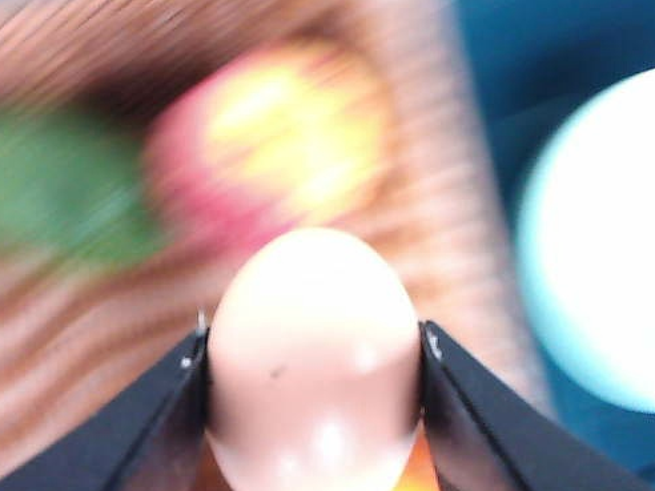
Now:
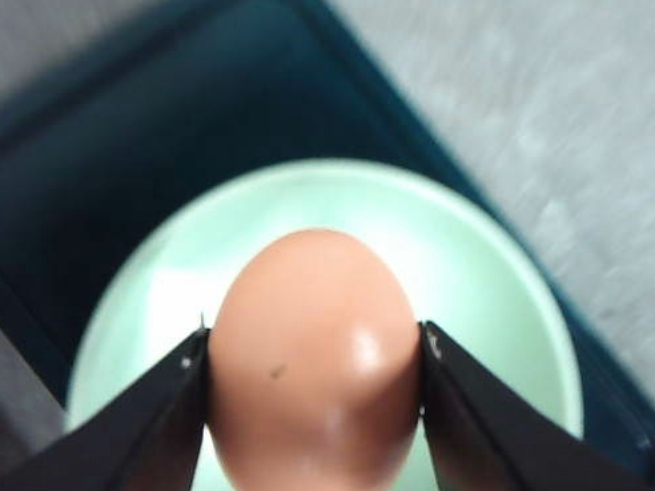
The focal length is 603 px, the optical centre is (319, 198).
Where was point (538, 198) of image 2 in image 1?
out of view
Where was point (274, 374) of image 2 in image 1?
moved
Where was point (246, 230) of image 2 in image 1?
[647, 109]
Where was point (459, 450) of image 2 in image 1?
on the gripper
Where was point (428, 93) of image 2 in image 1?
out of view
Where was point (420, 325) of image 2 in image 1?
on the gripper
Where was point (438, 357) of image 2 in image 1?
on the gripper
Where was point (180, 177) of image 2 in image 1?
[562, 66]
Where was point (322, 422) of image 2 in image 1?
moved
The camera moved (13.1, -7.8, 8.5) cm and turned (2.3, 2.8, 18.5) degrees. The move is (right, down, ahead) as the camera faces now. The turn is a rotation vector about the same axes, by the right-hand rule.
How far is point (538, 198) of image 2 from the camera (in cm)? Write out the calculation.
In image 1: out of view, so can't triangulate
Depth by eye ~ 24.5 cm
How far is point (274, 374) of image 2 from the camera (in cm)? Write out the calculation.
In image 1: it moved, so can't triangulate
Depth by eye ~ 10.8 cm
